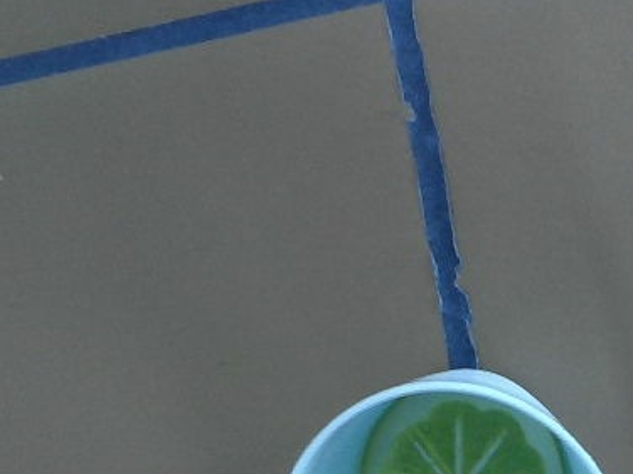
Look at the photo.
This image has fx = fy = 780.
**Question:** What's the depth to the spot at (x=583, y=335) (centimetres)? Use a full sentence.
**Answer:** From the viewpoint of this photo, the spot at (x=583, y=335) is 24 centimetres away.

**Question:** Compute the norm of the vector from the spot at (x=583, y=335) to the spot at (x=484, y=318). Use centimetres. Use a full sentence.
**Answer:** The distance separating the spot at (x=583, y=335) and the spot at (x=484, y=318) is roughly 3 centimetres.

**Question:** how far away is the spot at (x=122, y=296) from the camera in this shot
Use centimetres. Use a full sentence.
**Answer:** From the lens, the spot at (x=122, y=296) is about 28 centimetres away.

